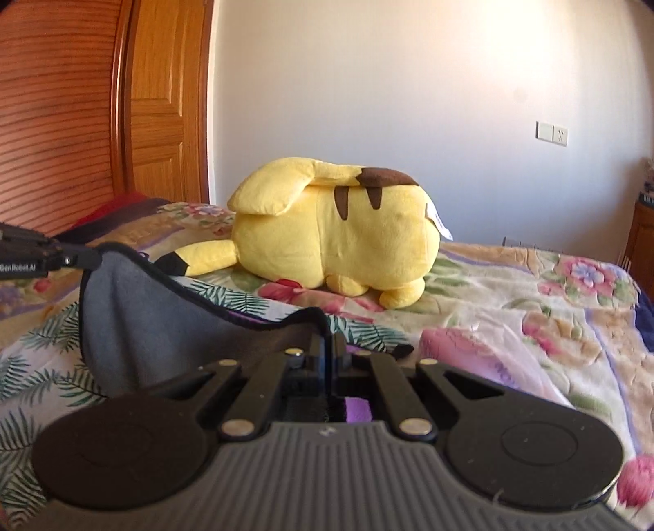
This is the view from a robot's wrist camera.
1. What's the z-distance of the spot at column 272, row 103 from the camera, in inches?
58.0 in
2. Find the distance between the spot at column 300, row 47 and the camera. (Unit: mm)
1287 mm
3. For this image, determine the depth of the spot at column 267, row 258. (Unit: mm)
506 mm
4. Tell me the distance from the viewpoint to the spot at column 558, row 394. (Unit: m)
0.187 m
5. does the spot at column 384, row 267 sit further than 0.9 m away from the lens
no
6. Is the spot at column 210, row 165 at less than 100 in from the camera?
yes
